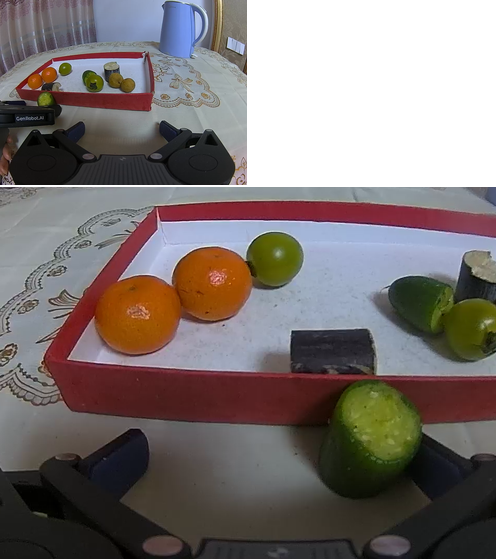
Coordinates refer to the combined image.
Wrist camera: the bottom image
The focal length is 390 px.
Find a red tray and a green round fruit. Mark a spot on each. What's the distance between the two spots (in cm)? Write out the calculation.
Red tray: pixel (195, 394), depth ~ 15.0 cm
Green round fruit: pixel (275, 259), depth ~ 23.0 cm
Gap in the image plane ~ 7.7 cm
Depth gap = 23.0 - 15.0 = 8.0 cm
Total distance = sqrt(gap in the image plane**2 + depth gap**2) = sqrt(7.7**2 + 8.0**2) = 11.1 cm
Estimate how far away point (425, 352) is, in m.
0.202
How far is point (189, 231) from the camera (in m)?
0.297
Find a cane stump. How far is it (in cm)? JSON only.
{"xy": [483, 276], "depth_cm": 21.1}
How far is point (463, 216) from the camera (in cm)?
28.7
